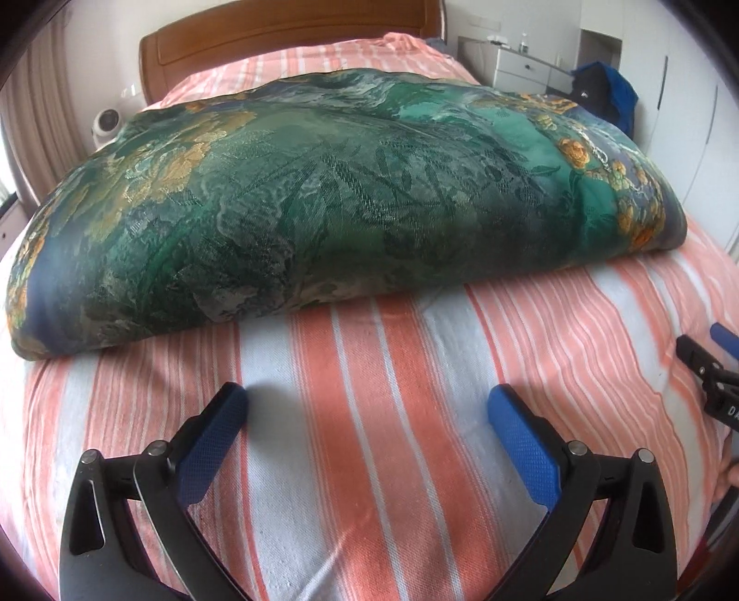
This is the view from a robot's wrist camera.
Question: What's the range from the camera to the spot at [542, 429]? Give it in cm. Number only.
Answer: 7.2

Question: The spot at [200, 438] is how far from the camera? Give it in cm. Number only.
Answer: 6.8

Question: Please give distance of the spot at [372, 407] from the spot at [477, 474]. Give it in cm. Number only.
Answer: 5.0

